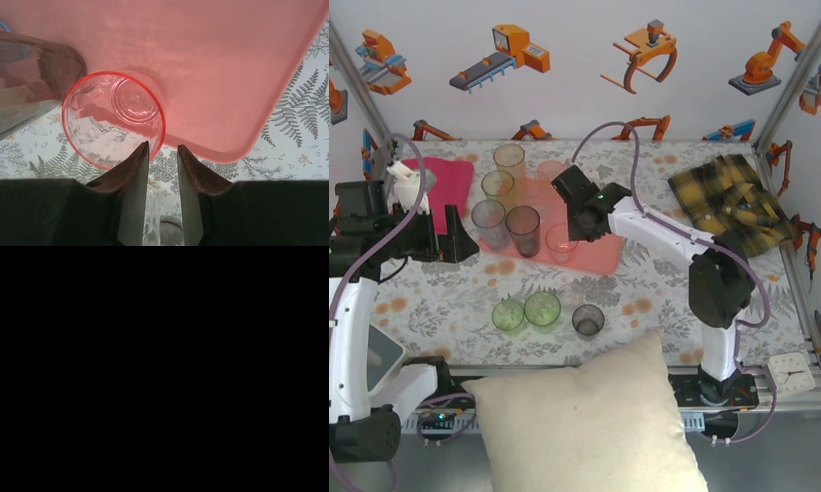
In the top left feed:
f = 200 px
Measure how far the surface at <132, 40> and the surface at <240, 89> are from each other. Tell me briefly.
Straight line: 0.132 meters.

Work out which of the surface at <40, 210> and the surface at <307, 156> is closer to the camera. Tell me briefly.
That would be the surface at <40, 210>.

Judging from the image, how far is the surface at <307, 156> from the surface at <40, 210>? Tell me briefly.
Around 0.295 meters, point to point.

Looking at this photo, is the surface at <59, 90> farther from the camera than the surface at <246, 132>? Answer yes or no.
no

